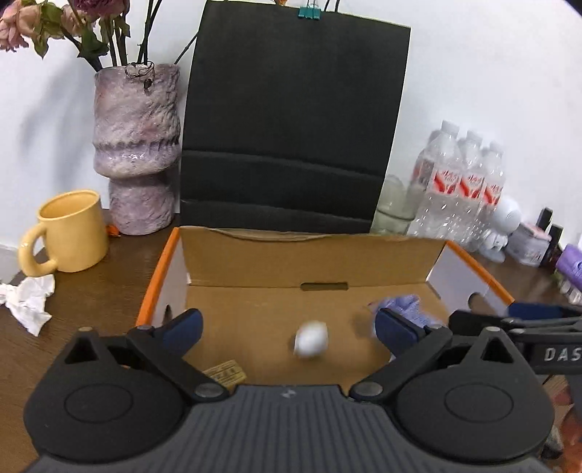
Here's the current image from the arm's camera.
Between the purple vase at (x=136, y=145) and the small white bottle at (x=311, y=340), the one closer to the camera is the small white bottle.
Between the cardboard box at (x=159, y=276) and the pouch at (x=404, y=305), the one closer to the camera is the cardboard box.
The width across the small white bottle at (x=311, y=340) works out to 29 mm.
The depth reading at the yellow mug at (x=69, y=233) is 237 mm.
